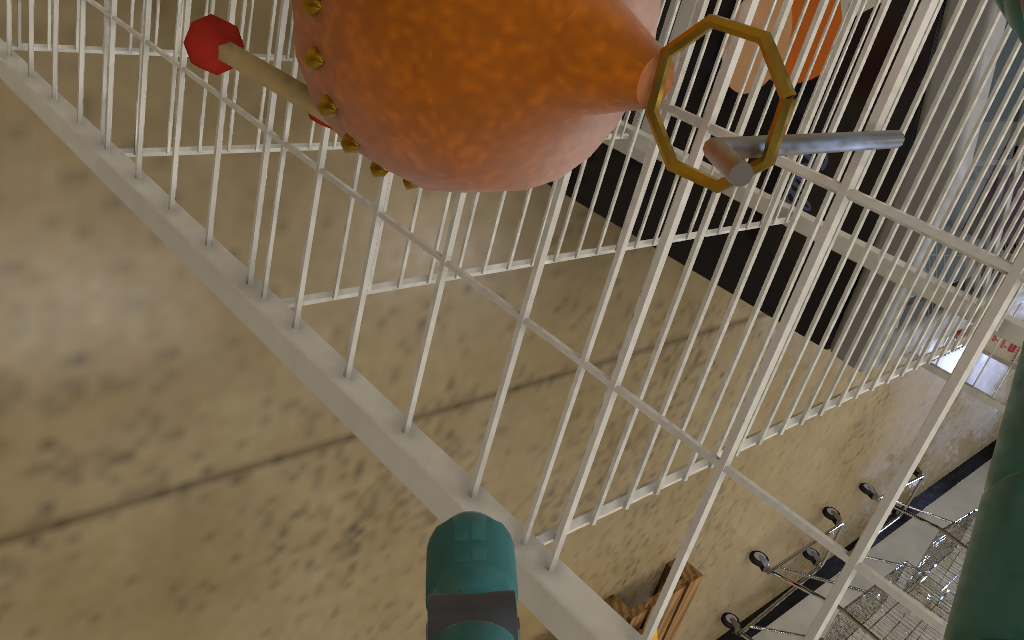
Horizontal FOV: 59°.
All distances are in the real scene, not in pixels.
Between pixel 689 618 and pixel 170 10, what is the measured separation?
155.09 inches

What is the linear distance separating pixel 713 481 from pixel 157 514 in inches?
62.53

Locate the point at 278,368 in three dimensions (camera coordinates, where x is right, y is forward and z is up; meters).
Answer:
(-0.452, 1.759, -0.094)

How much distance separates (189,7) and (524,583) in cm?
45.9

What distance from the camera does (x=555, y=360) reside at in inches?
95.44

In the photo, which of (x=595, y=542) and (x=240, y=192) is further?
(x=595, y=542)

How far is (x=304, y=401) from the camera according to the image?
185.4 cm

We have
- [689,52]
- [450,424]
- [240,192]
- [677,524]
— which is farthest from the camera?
[677,524]

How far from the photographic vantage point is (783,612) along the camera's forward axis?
5321mm

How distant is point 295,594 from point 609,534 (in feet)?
4.597

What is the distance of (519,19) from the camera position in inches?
10.05

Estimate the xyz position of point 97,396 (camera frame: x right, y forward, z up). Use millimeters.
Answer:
(-691, 1513, -128)

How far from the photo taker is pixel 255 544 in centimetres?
197.5

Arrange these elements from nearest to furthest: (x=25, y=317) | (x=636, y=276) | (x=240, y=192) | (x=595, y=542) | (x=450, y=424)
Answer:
(x=25, y=317) → (x=240, y=192) → (x=450, y=424) → (x=636, y=276) → (x=595, y=542)

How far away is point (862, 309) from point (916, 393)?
4209 millimetres

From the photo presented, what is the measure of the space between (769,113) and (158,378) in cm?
114.2

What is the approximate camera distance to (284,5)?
0.549 metres

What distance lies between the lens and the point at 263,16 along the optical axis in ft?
4.505

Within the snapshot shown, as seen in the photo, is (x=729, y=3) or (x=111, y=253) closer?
(x=111, y=253)

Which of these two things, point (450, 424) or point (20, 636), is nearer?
point (20, 636)

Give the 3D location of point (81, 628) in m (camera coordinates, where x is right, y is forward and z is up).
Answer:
(-0.831, 1.753, -0.596)

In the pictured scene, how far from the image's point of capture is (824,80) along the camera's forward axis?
0.440 meters

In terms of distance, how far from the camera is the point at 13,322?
1349mm
